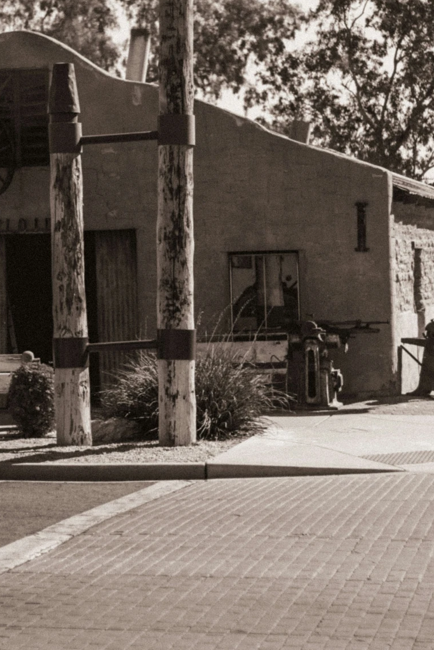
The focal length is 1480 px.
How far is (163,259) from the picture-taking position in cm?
1348

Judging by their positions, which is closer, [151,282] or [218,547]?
[218,547]

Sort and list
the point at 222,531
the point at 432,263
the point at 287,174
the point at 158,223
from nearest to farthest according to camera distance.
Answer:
the point at 222,531
the point at 158,223
the point at 287,174
the point at 432,263

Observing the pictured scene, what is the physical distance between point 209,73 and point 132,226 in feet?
87.6

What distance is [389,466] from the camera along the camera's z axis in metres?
12.7

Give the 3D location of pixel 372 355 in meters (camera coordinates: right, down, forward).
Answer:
(1.97, 0.38, 18.88)

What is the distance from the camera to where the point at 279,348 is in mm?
18286

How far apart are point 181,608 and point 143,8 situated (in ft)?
136

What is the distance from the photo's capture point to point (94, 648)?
264 inches

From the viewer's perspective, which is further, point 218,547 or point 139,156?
point 139,156

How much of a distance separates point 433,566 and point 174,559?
4.80 ft

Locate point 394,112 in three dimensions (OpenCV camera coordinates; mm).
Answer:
(4928, -5866, 40666)

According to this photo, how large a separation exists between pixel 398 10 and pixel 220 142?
22.1 metres

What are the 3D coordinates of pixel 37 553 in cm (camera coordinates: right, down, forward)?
(-105, 134, 879)

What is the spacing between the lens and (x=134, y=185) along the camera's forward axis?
1926 cm

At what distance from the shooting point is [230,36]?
44.8 metres

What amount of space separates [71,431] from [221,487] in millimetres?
2430

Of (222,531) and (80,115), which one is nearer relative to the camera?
(222,531)

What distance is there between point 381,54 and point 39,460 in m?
29.4

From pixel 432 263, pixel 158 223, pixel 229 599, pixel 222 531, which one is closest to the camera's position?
pixel 229 599

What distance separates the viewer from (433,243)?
23.8 meters

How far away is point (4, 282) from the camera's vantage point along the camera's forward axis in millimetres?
19836

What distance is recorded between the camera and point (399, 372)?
19181 mm
